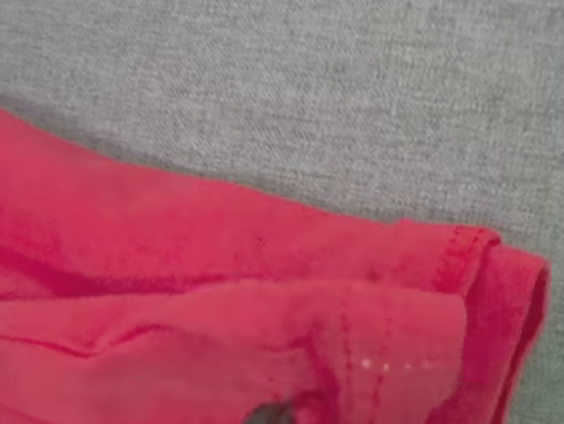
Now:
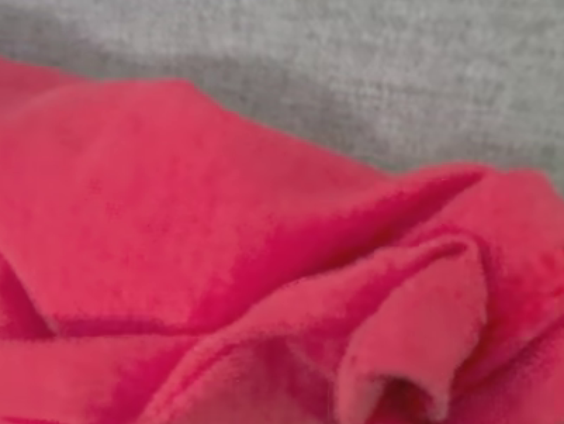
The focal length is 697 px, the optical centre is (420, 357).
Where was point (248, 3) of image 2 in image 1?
[210, 117]
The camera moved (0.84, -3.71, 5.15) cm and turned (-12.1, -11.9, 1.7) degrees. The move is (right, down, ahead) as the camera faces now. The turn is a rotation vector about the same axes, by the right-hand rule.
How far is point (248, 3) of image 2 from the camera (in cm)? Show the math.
In image 1: (210, 117)
Lens distortion: small
Without the rotation = (210, 117) rotated by (12.1, 11.9, -1.7) degrees = (339, -44)
Disparity in x = 339 − 248 = 91 px
Pixels from centre = 339 − 420 = -81 px
Depth = (focal length × move right − pixels from centre × move ahead) / disparity = (697 × 0.84 − (-81) × 5.15) / 91 = (585.48 − (-417.15)) / 91 = 1002.63 / 91 = 11.0 cm
